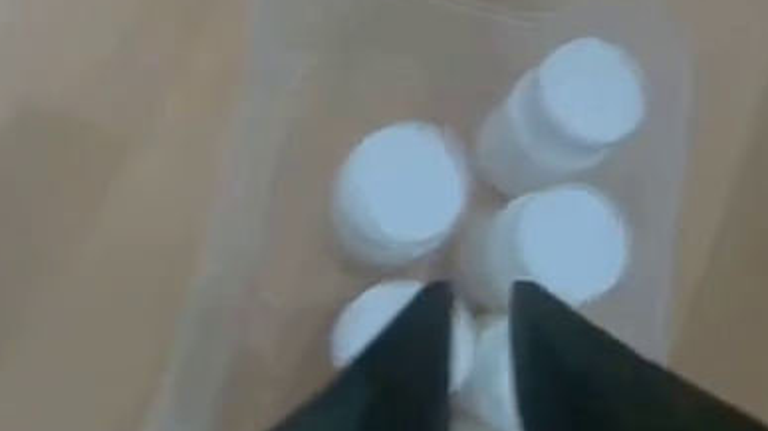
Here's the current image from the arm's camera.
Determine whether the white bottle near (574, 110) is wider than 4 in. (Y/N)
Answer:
N
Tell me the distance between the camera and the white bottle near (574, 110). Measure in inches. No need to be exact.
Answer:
8 in
